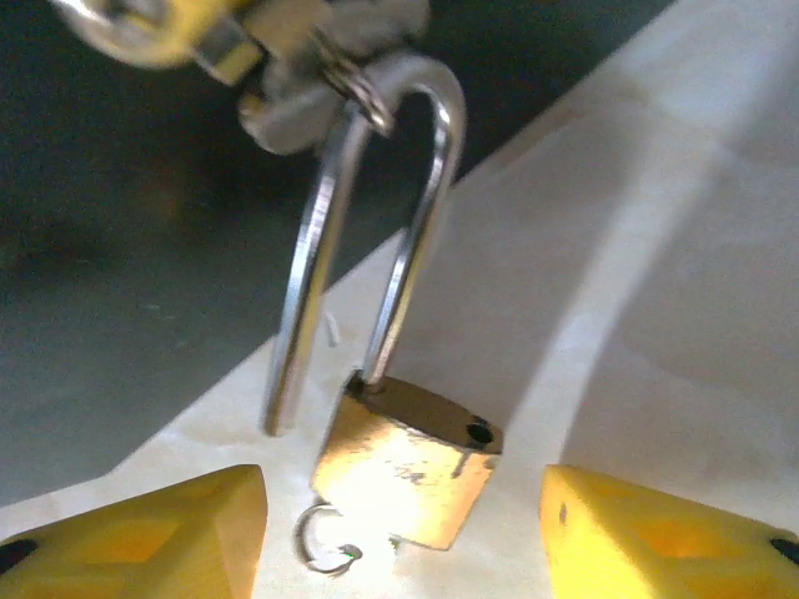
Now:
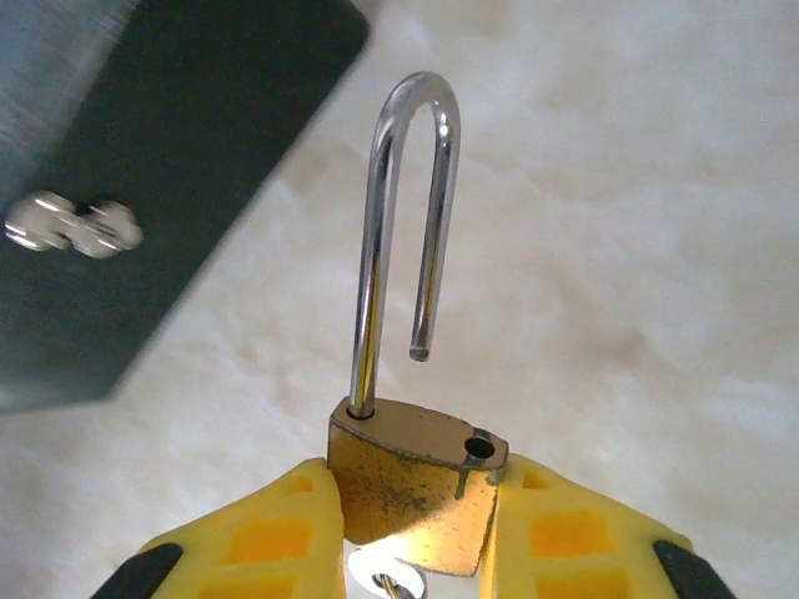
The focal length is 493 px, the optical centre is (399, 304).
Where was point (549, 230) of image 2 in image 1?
out of view
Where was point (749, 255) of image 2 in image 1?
out of view
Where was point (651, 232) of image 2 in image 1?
out of view
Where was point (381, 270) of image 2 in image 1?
moved
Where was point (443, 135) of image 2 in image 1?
moved
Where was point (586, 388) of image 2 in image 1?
out of view
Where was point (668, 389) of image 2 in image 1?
out of view
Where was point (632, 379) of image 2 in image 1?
out of view
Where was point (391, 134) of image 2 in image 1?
moved
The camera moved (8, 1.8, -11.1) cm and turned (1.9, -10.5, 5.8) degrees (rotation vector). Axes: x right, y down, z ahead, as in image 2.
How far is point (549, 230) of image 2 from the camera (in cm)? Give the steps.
Match in image 1: out of view, so can't triangulate
Estimated depth ~ 16.1 cm
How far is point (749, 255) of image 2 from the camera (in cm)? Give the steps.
Match in image 1: out of view, so can't triangulate
Estimated depth ~ 13.5 cm
